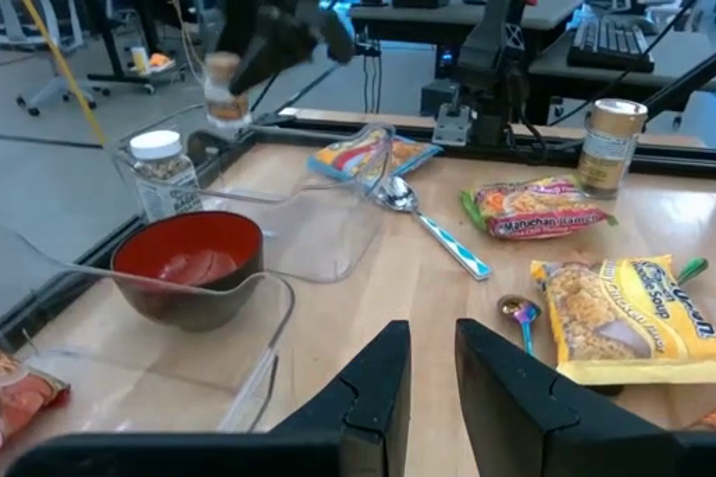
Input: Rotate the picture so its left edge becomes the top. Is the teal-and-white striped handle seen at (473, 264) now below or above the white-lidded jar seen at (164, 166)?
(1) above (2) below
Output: (2) below
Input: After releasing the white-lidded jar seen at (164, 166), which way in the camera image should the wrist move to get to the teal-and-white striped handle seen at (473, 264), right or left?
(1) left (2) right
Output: (2) right
